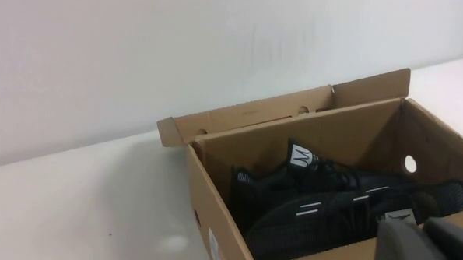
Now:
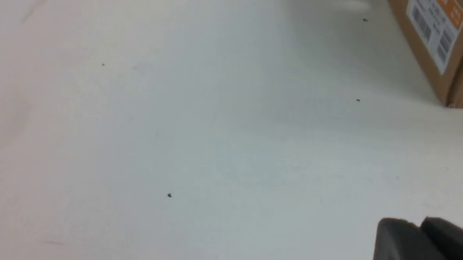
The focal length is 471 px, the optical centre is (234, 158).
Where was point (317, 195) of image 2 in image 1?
out of view
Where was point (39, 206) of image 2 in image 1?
out of view
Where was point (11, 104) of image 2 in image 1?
out of view
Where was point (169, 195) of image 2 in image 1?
out of view
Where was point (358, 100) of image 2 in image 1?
out of view
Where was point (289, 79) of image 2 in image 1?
out of view
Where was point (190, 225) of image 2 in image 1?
out of view
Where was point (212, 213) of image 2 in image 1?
out of view
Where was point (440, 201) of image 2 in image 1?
out of view
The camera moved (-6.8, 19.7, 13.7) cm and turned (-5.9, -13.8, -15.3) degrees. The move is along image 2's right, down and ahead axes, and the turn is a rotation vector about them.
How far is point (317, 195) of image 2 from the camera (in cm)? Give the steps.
Match in image 1: out of view, so can't triangulate
Estimated depth ≈ 27.8 cm
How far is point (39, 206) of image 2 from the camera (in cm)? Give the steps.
Match in image 1: out of view, so can't triangulate
Estimated depth ≈ 26.0 cm
